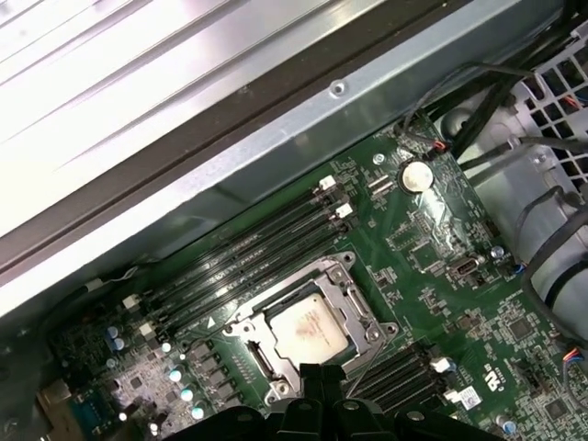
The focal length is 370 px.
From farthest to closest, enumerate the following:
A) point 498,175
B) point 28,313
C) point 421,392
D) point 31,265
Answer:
point 498,175, point 421,392, point 28,313, point 31,265

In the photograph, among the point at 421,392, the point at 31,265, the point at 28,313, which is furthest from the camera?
the point at 421,392

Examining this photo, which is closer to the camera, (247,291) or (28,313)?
(28,313)

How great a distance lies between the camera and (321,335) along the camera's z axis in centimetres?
23.7

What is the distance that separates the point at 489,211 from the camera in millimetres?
256

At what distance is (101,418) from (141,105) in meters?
0.225

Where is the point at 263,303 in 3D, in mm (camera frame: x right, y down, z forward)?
(-20, 52, 245)

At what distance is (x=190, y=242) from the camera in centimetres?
24.1

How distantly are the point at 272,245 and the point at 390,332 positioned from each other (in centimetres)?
9.9

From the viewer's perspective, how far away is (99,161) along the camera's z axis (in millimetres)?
276

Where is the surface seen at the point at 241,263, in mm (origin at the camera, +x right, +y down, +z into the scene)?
(-35, 25, 246)

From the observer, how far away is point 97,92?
0.902 ft

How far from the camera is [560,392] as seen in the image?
0.240 m

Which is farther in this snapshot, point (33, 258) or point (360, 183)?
point (360, 183)

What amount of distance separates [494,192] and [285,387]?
0.198 m

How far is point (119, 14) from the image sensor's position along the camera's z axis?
0.274 meters

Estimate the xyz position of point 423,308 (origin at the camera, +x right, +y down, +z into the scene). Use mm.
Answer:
(88, 55, 244)

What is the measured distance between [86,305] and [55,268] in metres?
0.170

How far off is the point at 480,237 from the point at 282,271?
13.5 centimetres

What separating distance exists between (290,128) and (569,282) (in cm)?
25.8

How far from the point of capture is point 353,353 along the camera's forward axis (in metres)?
0.240

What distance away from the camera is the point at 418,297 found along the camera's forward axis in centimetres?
24.4
